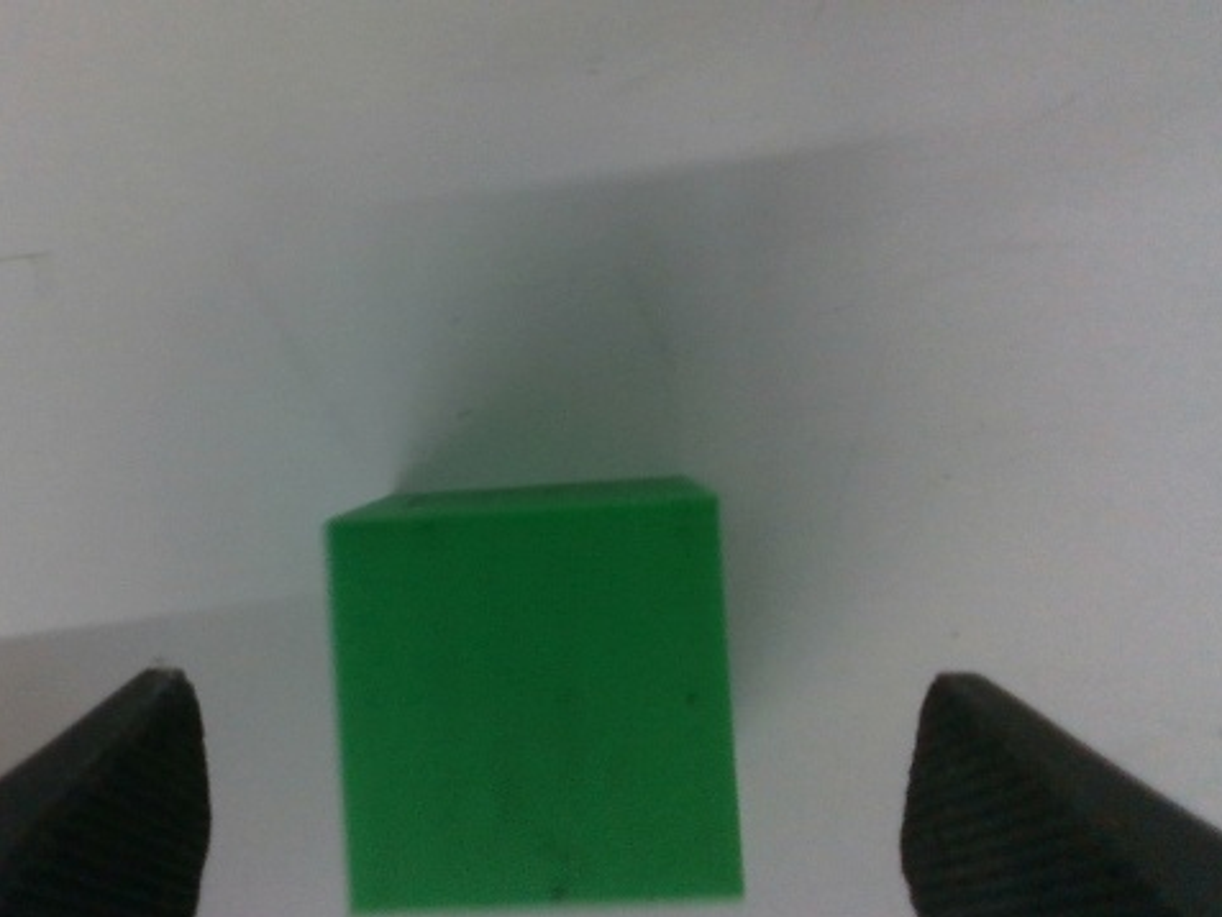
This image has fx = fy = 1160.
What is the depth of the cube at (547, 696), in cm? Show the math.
Physical size ~ 4.9 cm
Edges: (336, 708), (730, 687)
Apparent size = sqrt((730 - 336)**2 + (708 - 687)**2) = 395 px
Depth = focal length * physical size / apparent size = 1160 * 4.9 / 395 = 14.4 cm
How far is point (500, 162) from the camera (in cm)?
18.9
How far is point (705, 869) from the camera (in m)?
0.147
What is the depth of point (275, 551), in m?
0.194
